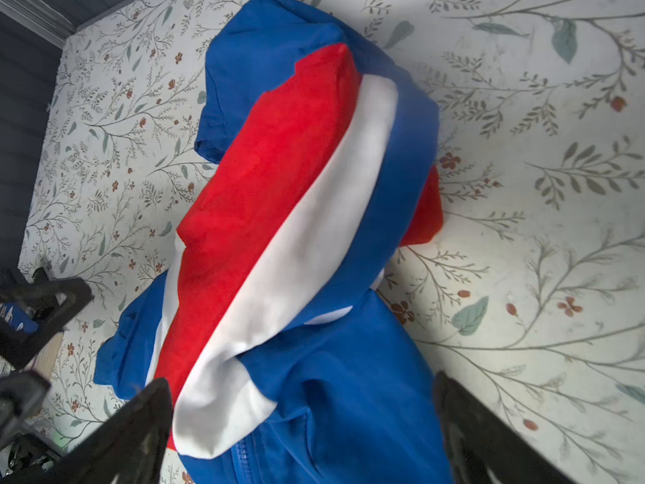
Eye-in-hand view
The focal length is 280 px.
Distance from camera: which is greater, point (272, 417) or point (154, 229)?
point (154, 229)
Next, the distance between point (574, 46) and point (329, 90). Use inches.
8.7
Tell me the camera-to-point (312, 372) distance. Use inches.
7.7
